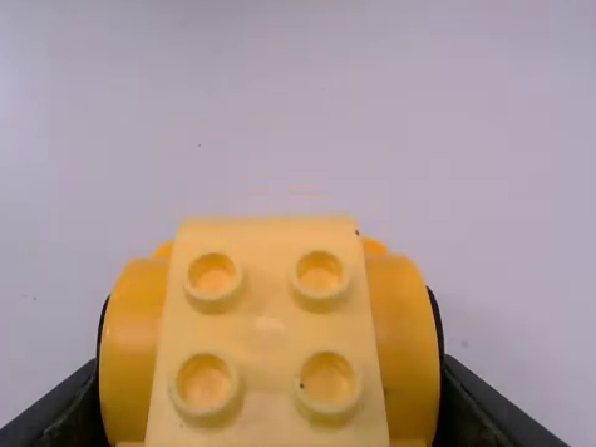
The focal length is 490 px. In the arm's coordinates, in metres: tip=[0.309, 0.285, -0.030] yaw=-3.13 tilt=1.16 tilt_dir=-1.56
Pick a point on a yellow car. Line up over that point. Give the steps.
Yellow car: at (270, 332)
Spot straight below the gripper: (273, 385)
Error right in the image ~ 0.000 m
Error up in the image ~ -0.003 m
Image right, in the arm's axes = (cos(yaw), sin(yaw)) = (cos(-3.13), sin(-3.13)) = (-1.000, -0.012)
Image up, in the arm's axes = (-sin(yaw), cos(yaw)) = (0.012, -1.000)
Move = error right * image right + error up * image up = 0.000 * (-1.000, -0.012) + (-0.003) * (0.012, -1.000) = (0.000, 0.003) m
Goal = tip + move = (0.309, 0.285) + (0.000, 0.003) = (0.309, 0.288) m
Length of the move = sqrt(0.000**2 + 0.003**2) = 0.003 m
Lined up before the move (within 0.02 m)? 0.003 < 0.02, so yes
